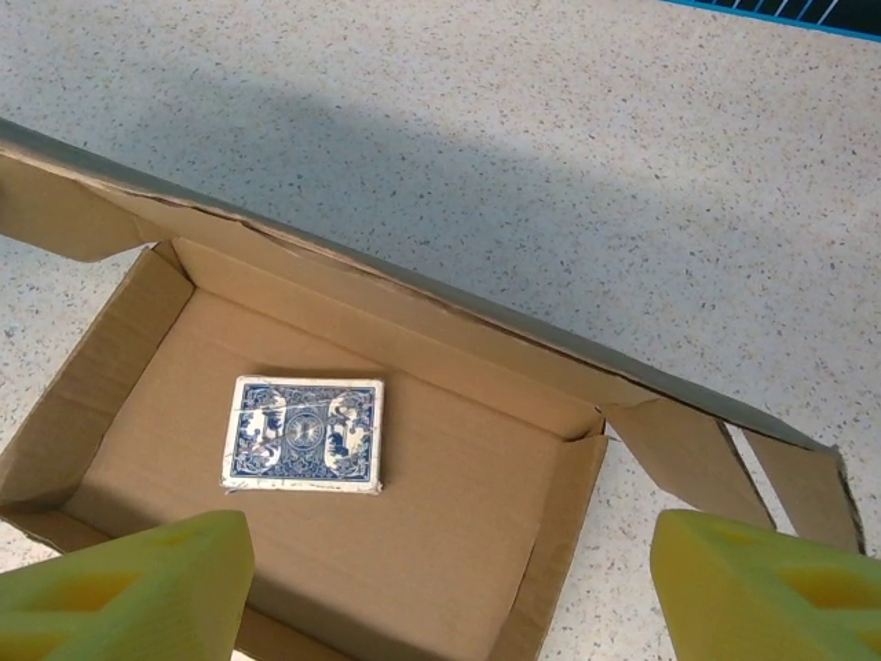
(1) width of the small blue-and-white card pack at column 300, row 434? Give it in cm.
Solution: Around 9.0 cm across.
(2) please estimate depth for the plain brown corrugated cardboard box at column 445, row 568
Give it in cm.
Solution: Roughly 30.8 cm from the viewpoint.
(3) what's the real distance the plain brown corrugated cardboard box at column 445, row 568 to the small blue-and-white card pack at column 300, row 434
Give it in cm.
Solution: Somewhere around 11.3 cm.
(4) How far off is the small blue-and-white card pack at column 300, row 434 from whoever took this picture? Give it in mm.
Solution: The camera is 314 mm from the small blue-and-white card pack at column 300, row 434.
